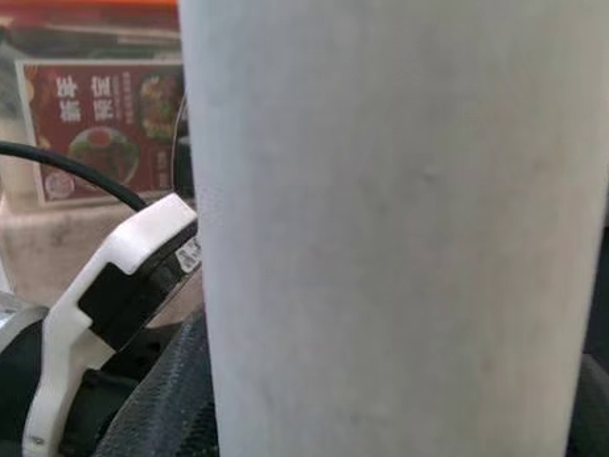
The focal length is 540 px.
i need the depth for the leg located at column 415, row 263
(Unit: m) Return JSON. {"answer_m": 0.052}
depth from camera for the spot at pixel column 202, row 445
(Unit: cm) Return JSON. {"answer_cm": 6.0}
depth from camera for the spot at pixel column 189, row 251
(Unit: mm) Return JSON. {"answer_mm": 183}
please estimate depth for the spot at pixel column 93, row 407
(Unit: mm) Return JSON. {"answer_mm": 188}
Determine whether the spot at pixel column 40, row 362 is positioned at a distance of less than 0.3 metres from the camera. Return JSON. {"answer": true}
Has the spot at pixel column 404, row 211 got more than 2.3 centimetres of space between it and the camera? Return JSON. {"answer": true}
